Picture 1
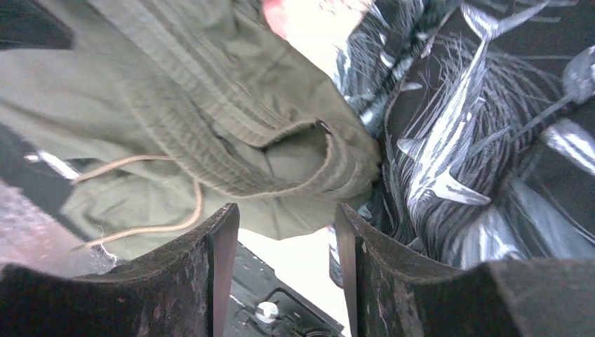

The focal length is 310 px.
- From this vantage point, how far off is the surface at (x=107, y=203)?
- In camera coordinates, the surface at (x=107, y=203) has a depth of 31.9cm.
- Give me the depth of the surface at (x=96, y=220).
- In camera coordinates, the surface at (x=96, y=220) has a depth of 32.2cm.
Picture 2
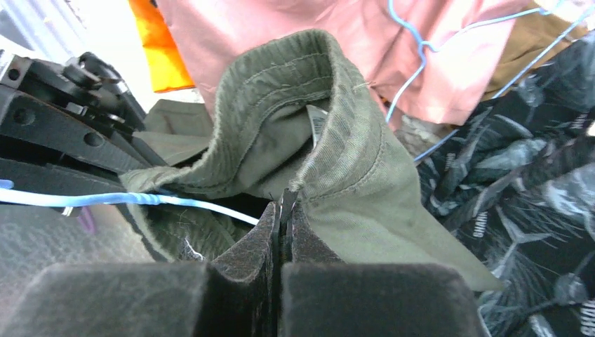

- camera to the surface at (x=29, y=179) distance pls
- The distance between the lens and the surface at (x=29, y=179) is 15.5cm.
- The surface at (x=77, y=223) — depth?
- The depth at the surface at (x=77, y=223) is 47.9cm.
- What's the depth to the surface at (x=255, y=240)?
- The camera sees the surface at (x=255, y=240) at a depth of 9.6cm.
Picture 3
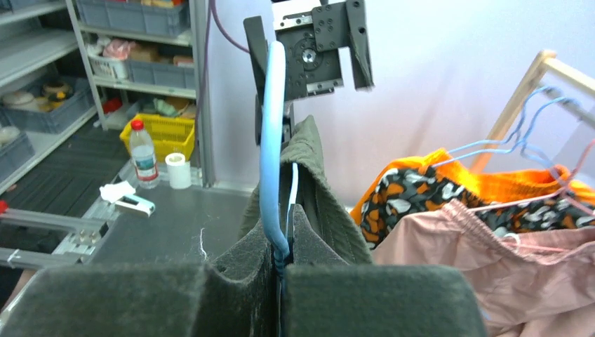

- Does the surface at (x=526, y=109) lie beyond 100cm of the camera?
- No.
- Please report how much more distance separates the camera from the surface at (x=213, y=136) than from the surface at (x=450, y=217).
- With the surface at (x=450, y=217) set to zero depth, the surface at (x=213, y=136) sits at 43.6cm.
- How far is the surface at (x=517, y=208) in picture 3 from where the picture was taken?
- Relative to the camera, the surface at (x=517, y=208) in picture 3 sits at a depth of 53.6cm.
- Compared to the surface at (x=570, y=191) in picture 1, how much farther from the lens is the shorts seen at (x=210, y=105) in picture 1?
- Relative to the camera, the shorts seen at (x=210, y=105) in picture 1 is deeper than the surface at (x=570, y=191) in picture 1 by 22.0cm.
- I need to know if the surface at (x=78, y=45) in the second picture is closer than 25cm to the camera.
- No.
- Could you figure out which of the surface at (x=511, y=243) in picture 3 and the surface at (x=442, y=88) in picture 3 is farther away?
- Between the surface at (x=511, y=243) in picture 3 and the surface at (x=442, y=88) in picture 3, the one lying at greater depth is the surface at (x=442, y=88) in picture 3.
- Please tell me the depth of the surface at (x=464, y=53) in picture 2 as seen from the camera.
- The camera is separated from the surface at (x=464, y=53) in picture 2 by 33.6cm.
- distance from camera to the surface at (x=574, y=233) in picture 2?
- The surface at (x=574, y=233) in picture 2 lies at roughly 21.3cm from the camera.
